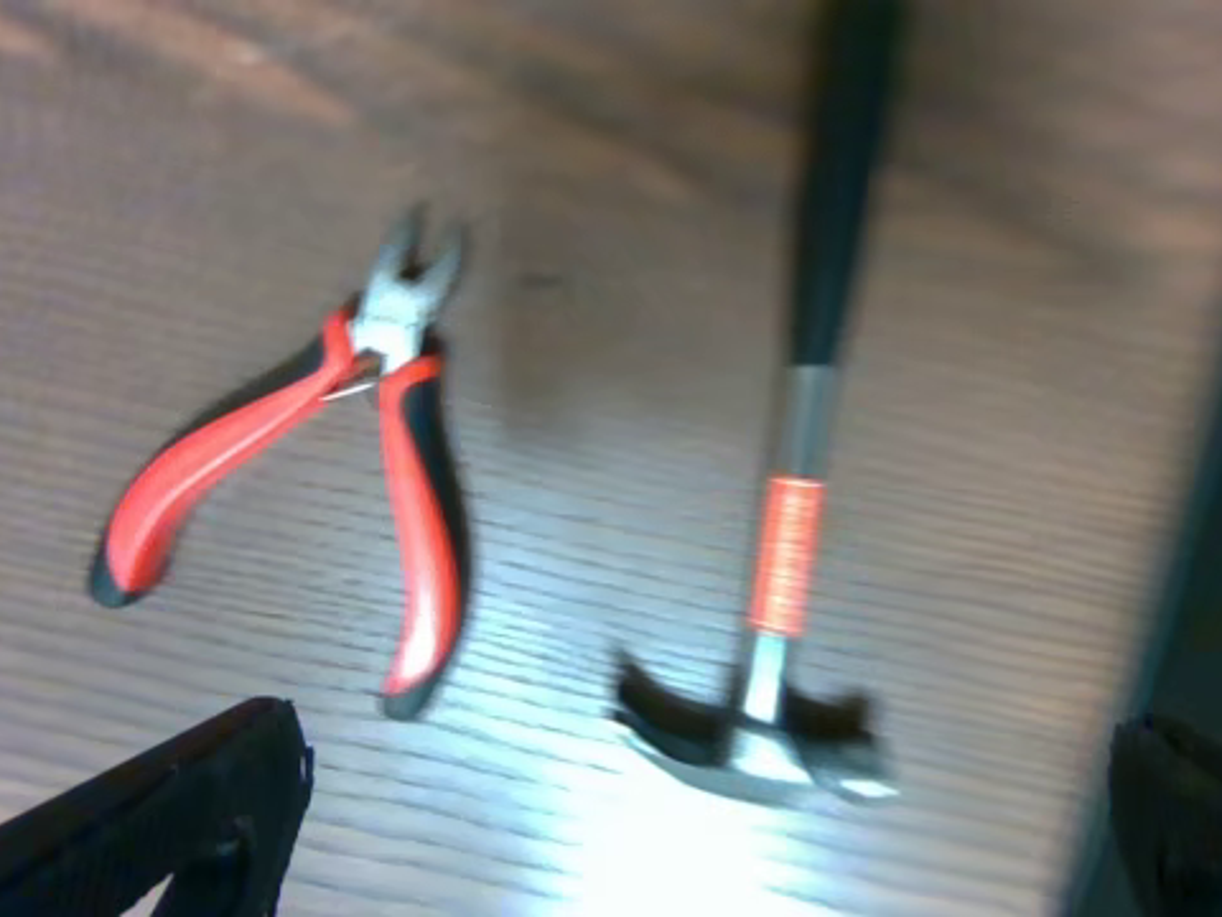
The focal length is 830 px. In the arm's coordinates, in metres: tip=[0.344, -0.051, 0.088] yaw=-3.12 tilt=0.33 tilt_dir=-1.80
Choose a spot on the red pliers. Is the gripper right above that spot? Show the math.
Red pliers: at (380, 347)
Spot straight below the gripper: (669, 544)
Gap right in the image ≈ -0.062 m
Gap up in the image ≈ 0.044 m
Image right, in the arm's axes = (cos(yaw), sin(yaw)) = (cos(-3.12), sin(-3.12)) = (-1.000, -0.022)
Image up, in the arm's axes = (-sin(yaw), cos(yaw)) = (0.022, -1.000)
Move = gap right * image right + gap up * image up = -0.062 * (-1.000, -0.022) + 0.044 * (0.022, -1.000) = (0.063, -0.043) m
Goal = tip + move = (0.344, -0.051) + (0.063, -0.043) = (0.407, -0.094) m
Length of the move = sqrt(0.063^2 + (-0.043)^2) = 0.076 m
Lined up (within 0.02 m)? 0.076 >= 0.02, so no
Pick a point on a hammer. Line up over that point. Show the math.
Hammer: at (765, 747)
Spot straight below the gripper: (669, 544)
Gap right in the image ≈ 0.022 m
Gap up in the image ≈ -0.045 m
Image right, in the arm's axes = (cos(yaw), sin(yaw)) = (cos(-3.12), sin(-3.12)) = (-1.000, -0.022)
Image up, in the arm's axes = (-sin(yaw), cos(yaw)) = (0.022, -1.000)
Move = gap right * image right + gap up * image up = 0.022 * (-1.000, -0.022) + (-0.045) * (0.022, -1.000) = (-0.023, 0.045) m
Goal = tip + move = (0.344, -0.051) + (-0.023, 0.045) = (0.321, -0.006) m
Length of the move = sqrt((-0.023)^2 + 0.045^2) = 0.051 m
Lined up already (within 0.02 m)? 0.051 >= 0.02, so no
